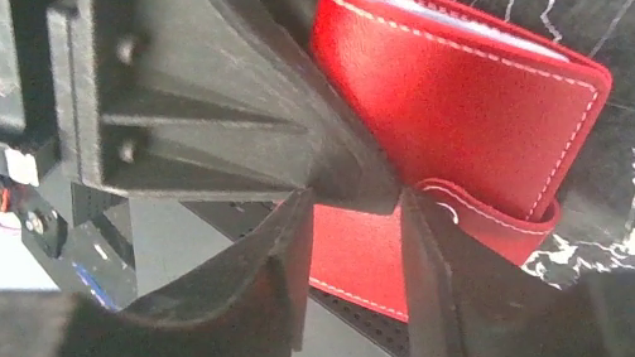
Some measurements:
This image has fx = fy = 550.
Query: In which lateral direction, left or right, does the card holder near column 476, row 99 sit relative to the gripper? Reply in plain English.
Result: Measured against the claw, the card holder near column 476, row 99 lies right.
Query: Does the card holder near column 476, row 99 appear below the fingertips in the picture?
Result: No.
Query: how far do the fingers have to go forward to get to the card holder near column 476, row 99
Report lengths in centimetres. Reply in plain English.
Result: The axial distance from the jaws to the card holder near column 476, row 99 is 0.9 centimetres.
